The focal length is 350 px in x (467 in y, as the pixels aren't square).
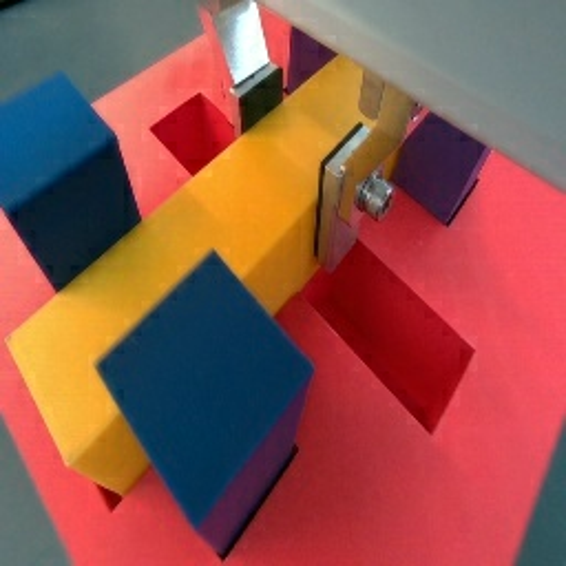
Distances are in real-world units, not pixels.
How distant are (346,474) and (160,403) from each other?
0.234 ft

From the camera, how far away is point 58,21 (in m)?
0.30

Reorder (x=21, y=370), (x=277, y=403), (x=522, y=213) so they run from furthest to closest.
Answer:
(x=522, y=213)
(x=21, y=370)
(x=277, y=403)

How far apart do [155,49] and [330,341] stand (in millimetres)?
265

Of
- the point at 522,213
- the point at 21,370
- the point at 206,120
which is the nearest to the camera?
the point at 21,370

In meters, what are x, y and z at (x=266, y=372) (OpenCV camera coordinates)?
(-0.002, 0.013, 0.065)

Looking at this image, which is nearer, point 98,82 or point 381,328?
point 381,328

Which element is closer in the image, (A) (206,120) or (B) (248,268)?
(B) (248,268)

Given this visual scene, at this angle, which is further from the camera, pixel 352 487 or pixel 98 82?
pixel 98 82

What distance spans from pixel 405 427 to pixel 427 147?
0.286ft

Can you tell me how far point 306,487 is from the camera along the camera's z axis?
0.354ft

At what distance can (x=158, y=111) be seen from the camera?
0.590ft

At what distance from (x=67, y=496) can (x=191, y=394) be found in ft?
0.23

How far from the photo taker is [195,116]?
0.637 ft

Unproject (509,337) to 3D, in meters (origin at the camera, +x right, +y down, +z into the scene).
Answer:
(0.091, 0.016, 0.134)

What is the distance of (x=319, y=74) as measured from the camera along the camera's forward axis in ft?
0.49

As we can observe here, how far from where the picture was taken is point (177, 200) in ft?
0.38

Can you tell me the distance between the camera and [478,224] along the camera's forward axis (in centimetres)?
15.8

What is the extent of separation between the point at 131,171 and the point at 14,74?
0.650 feet

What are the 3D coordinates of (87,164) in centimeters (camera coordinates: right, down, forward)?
(-4.9, -2.3, 8.8)

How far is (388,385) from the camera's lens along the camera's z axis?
0.578 feet

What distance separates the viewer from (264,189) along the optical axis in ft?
0.39

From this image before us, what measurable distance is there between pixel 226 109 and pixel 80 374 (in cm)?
13.1
